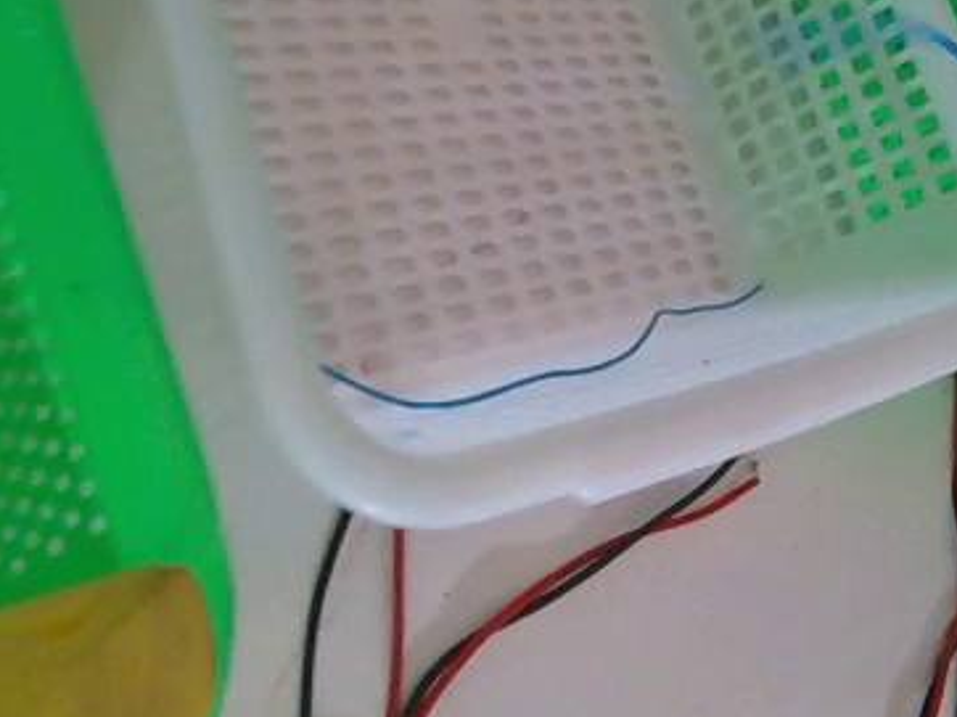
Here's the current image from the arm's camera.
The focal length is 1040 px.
How far to go forward till I'm level with the white basket located at (548, 1)? Roughly is fine. Use a full sentence.
Only counting the approach direction, the white basket located at (548, 1) is forward of the fingertip plane by 33 centimeters.
Operator check: the white basket located at (548, 1) left or right of TCP? Use a full sentence.
Measured against the claw, the white basket located at (548, 1) lies left.
